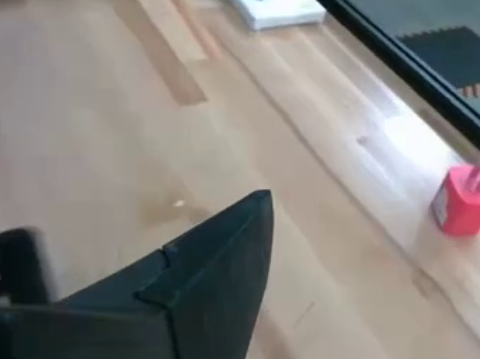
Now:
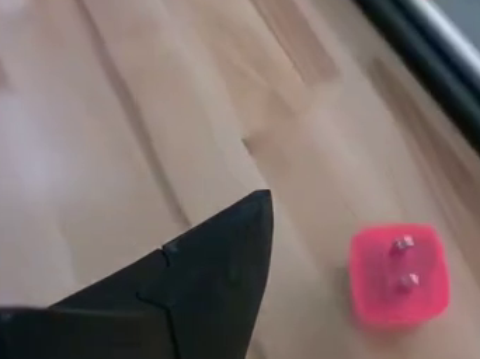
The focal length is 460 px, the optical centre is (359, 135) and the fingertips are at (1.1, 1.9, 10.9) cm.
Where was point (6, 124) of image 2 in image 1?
[211, 120]
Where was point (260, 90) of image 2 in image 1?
[360, 116]
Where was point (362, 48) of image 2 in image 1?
[414, 104]
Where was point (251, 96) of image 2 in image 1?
[356, 119]
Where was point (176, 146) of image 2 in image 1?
[318, 140]
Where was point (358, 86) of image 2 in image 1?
[416, 120]
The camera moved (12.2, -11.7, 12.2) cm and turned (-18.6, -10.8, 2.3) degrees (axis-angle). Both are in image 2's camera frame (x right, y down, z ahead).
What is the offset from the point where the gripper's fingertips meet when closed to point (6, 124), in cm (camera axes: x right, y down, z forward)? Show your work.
Match in image 1: (211, 120)
Lens distortion: small
With the camera's turn undone = (211, 120) rotated by (18.6, 10.8, -2.3) degrees = (293, -28)
Shift in x = 293 − 6 = 287 px
Pixels from centre = 293 − 359 = -66 px
Depth = (focal length × move right − pixels from centre × move ahead) ÷ shift = (460 × 12.2 − (-66) × 12.2) ÷ 287 = (5612 − (-805.2)) ÷ 287 = 6417.2 ÷ 287 = 22.4 cm
Right of the camera ≈ -17.4 cm
Down from the camera ≈ -0.5 cm
From the fingertips = (right, down, depth) − fingertips = (-17.4, -0.5, 22.4) − (1.1, 1.9, 10.9) = (-18.5, -2.4, 11.5) cm
Is that point where the fingertips would close? no
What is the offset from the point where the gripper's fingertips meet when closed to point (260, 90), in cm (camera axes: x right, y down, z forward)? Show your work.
Match in image 1: (360, 116)
Lens distortion: small
With the camera's turn undone = (360, 116) rotated by (18.6, 10.8, -2.3) degrees = (448, -46)
Shift in x = 448 − 260 = 188 px
Pixels from centre = 448 − 359 = 89 px
Depth = (focal length × move right − pixels from centre × move ahead) ÷ shift = (460 × 12.2 − 89 × 12.2) ÷ 188 = (5612 − 1085.8) ÷ 188 = 4526.2 ÷ 188 = 24.1 cm
Right of the camera = (x − centre x) × depth ÷ focal length = (260 − 359) × 24.1 ÷ 460 = -5.2 cm
Down from the camera = (y − centre y) × depth ÷ focal length = (90 − 135) × 24.1 ÷ 460 = -2.4 cm
From the fingertips = (right, down, depth) − fingertips = (-5.2, -2.4, 24.1) − (1.1, 1.9, 10.9) = (-6.3, -4.3, 13.2) cm
Is that point where the fingertips would close? no
